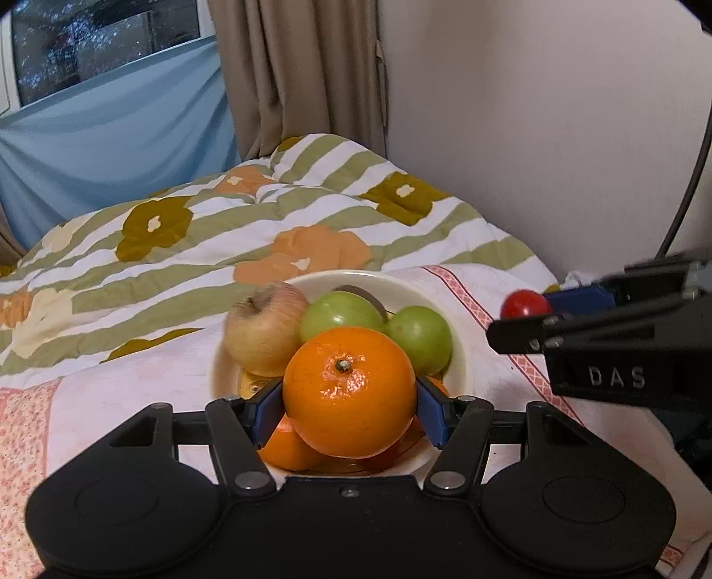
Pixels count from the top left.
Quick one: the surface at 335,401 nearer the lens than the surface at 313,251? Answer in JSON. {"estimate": true}
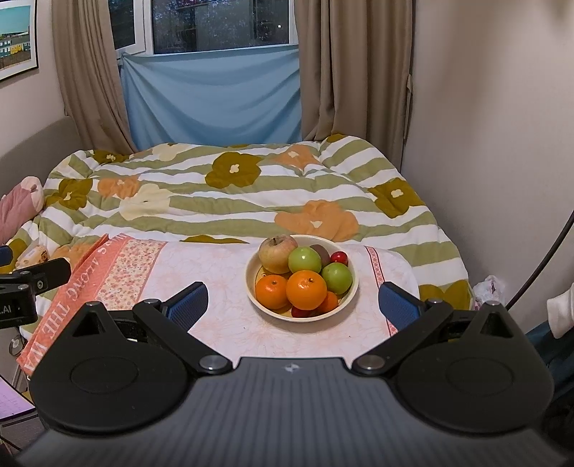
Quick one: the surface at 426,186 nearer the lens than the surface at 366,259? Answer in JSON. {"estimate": false}
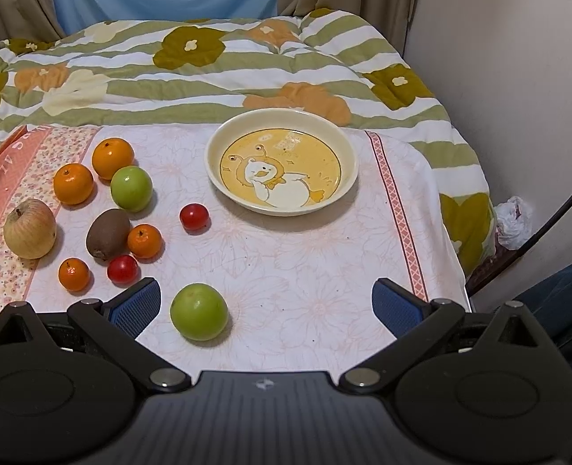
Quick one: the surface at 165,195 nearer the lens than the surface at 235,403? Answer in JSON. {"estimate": false}
